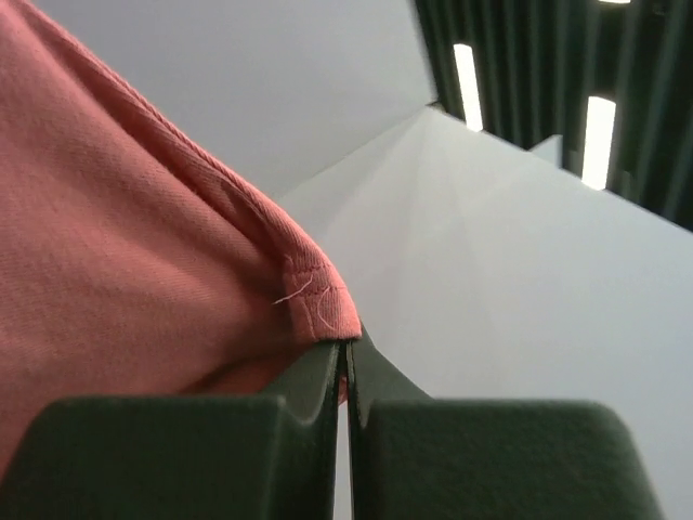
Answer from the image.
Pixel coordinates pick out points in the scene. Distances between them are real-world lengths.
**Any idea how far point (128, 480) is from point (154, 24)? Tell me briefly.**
distance from point (128, 480) to point (154, 24) is roughly 585mm

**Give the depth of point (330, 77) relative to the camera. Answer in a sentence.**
From where the picture was taken, point (330, 77) is about 625mm away.

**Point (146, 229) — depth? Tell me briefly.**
Point (146, 229) sits 132mm from the camera.

